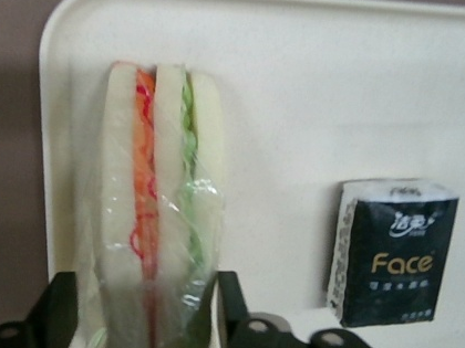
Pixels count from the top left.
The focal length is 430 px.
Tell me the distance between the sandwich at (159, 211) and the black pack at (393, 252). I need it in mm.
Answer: I get 129 millimeters.
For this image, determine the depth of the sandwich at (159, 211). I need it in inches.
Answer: The camera is 5.9 inches from the sandwich at (159, 211).
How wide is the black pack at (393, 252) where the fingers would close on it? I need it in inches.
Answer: My estimate is 2.1 inches.
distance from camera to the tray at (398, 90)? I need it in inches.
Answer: I'd estimate 8.6 inches.
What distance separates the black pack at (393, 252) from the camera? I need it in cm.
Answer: Estimated at 21.1 centimeters.
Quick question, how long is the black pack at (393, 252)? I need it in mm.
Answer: Somewhere around 77 millimeters.
